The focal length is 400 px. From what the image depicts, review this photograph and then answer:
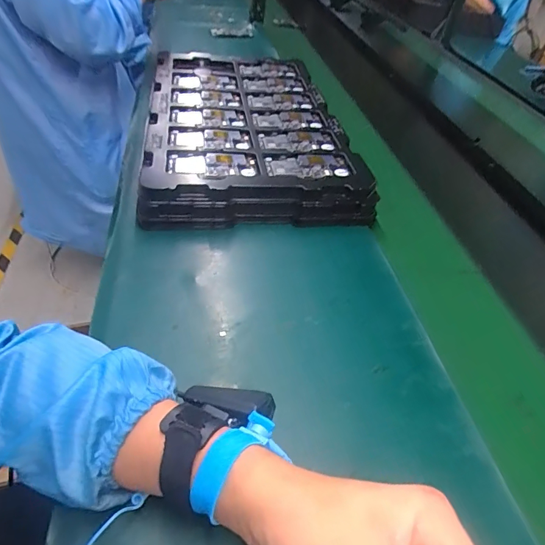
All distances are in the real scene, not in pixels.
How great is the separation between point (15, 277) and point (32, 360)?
137.2 centimetres

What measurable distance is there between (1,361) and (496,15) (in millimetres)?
2275

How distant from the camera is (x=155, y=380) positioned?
30.8 cm

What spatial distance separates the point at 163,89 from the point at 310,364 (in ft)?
2.006

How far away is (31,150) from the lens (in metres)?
0.961

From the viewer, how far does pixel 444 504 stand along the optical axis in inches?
8.07

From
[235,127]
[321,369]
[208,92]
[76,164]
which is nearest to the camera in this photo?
[321,369]

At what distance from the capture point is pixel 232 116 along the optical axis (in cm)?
71.9

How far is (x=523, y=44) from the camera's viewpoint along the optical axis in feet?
6.796

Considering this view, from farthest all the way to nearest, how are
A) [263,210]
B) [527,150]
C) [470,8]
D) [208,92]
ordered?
1. [470,8]
2. [527,150]
3. [208,92]
4. [263,210]

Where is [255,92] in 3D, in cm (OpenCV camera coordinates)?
(-3.4, -36.6, 81.5)

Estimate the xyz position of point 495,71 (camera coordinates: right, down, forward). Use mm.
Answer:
(1218, -1099, 2181)

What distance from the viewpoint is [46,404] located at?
27.9 cm

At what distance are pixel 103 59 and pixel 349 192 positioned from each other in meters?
0.689

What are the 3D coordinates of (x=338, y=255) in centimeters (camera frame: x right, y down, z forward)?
(8.4, -2.1, 51.1)

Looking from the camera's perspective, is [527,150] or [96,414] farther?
[527,150]

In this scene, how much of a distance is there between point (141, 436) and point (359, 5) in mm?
2292

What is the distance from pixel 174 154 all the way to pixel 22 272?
45.21 inches

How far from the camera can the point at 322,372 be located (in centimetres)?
41.6

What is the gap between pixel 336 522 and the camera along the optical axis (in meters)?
0.198

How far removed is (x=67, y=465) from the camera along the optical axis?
0.889 feet

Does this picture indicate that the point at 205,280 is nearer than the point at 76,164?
Yes

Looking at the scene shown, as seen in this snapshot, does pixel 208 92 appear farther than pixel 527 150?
No
